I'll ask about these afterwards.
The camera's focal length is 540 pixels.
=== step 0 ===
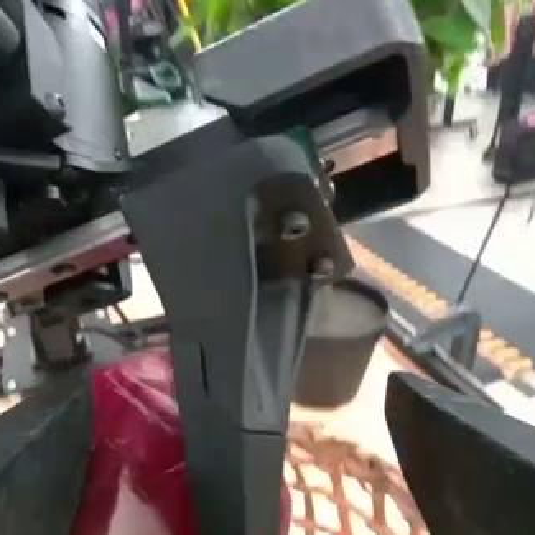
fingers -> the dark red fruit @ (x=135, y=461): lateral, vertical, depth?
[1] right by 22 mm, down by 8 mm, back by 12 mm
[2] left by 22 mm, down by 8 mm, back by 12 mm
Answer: [2] left by 22 mm, down by 8 mm, back by 12 mm
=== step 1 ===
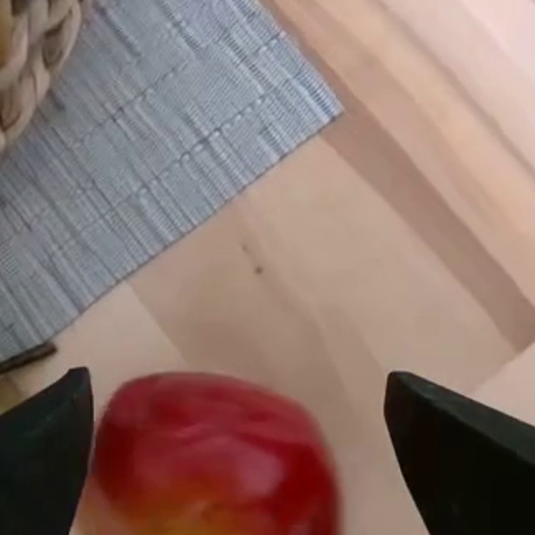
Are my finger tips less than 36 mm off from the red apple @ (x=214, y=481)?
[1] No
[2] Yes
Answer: [2] Yes
